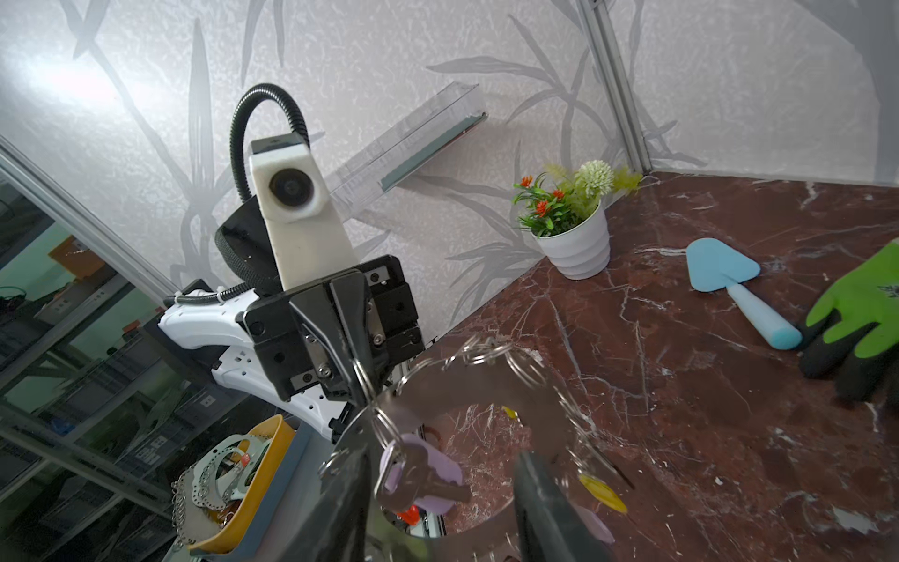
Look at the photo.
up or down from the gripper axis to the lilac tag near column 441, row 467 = down
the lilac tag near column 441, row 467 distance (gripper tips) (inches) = 1.8
